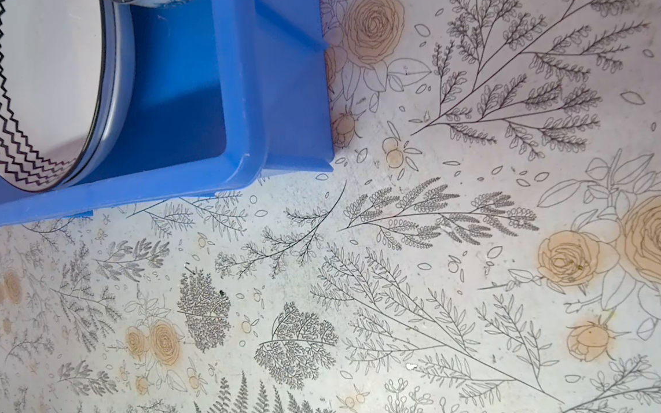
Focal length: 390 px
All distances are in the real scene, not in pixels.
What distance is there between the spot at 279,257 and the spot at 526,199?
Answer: around 0.162 m
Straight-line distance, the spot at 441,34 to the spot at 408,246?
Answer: around 0.109 m
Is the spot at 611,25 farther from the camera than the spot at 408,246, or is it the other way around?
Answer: the spot at 408,246
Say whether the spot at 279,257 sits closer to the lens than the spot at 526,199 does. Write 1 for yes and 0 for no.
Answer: 0
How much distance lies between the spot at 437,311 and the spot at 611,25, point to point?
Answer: around 0.154 m
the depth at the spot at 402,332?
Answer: around 0.231 m
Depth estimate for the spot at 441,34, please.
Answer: around 0.217 m
